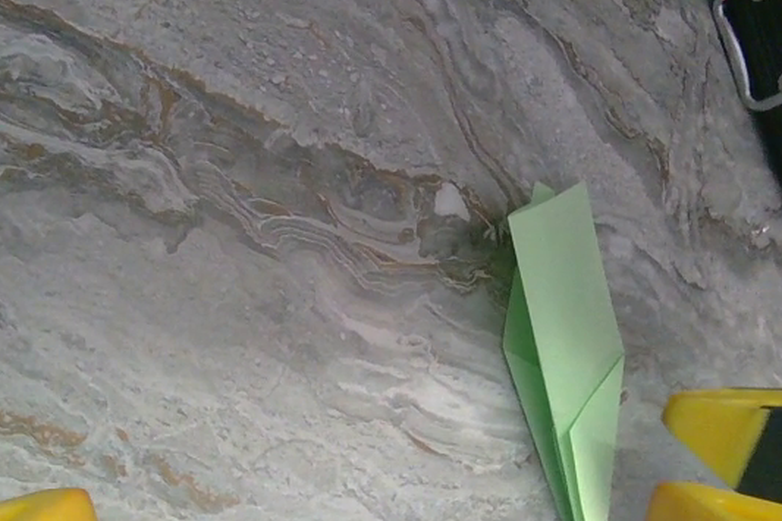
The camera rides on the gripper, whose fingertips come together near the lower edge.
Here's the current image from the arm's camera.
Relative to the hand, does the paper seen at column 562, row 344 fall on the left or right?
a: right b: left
a
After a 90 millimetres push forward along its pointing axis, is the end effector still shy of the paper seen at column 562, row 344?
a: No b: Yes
b
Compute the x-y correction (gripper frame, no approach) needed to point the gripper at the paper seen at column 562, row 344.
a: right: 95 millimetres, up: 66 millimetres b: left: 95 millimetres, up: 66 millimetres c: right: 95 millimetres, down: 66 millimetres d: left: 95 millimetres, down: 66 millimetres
c
